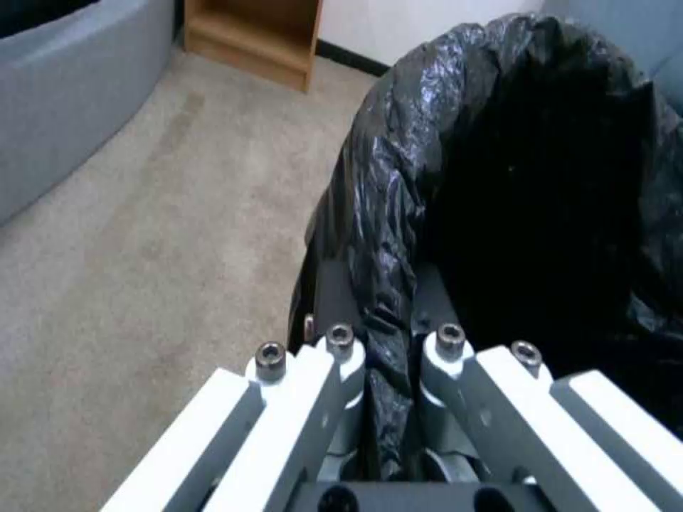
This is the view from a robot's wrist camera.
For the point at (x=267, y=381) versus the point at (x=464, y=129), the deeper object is the point at (x=464, y=129).
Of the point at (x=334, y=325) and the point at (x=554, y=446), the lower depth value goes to the point at (x=554, y=446).
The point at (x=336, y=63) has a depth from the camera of 1389 millimetres.
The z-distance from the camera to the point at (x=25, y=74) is 510 millimetres.
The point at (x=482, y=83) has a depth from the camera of 144 millimetres.
